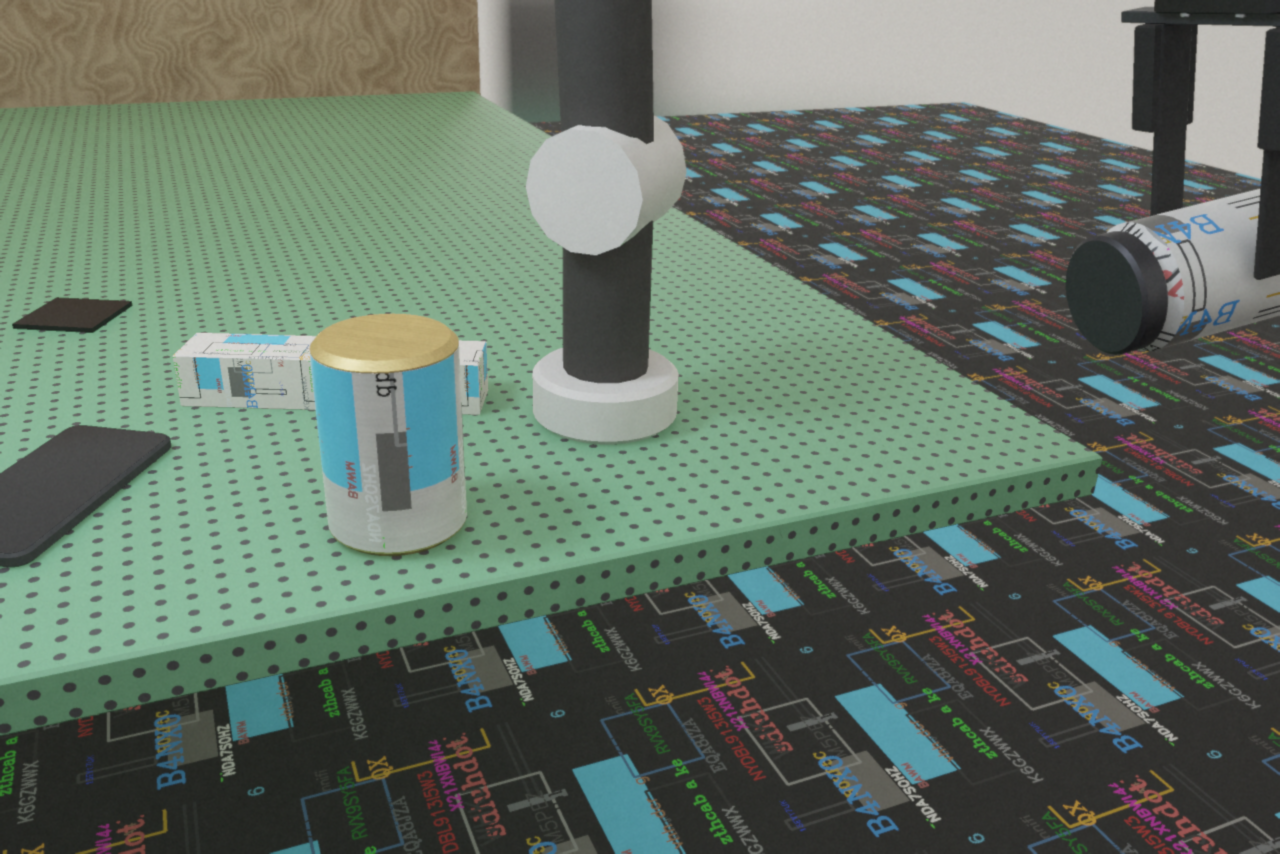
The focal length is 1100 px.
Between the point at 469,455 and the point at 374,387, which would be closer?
the point at 374,387

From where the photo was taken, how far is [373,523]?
0.559 meters

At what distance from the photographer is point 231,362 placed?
71.4 cm

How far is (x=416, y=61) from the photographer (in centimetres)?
186.8

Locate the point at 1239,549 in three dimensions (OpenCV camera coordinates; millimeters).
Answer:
(1035, 212, 1893)

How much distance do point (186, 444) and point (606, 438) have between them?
260mm

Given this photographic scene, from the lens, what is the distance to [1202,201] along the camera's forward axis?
13.797 feet

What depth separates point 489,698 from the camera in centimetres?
148.5

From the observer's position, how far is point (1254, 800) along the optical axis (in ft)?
4.446

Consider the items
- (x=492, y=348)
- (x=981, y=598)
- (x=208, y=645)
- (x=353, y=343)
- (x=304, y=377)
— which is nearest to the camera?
(x=208, y=645)

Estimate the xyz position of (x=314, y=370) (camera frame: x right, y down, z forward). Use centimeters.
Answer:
(-16.0, -2.8, 54.0)

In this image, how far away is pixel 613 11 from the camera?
602 mm

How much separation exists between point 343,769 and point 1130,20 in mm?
1188

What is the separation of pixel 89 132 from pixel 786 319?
1.115 m

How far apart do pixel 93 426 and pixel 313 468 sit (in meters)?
0.148

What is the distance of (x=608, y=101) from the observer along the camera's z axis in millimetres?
621

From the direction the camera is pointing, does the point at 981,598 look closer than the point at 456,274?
No
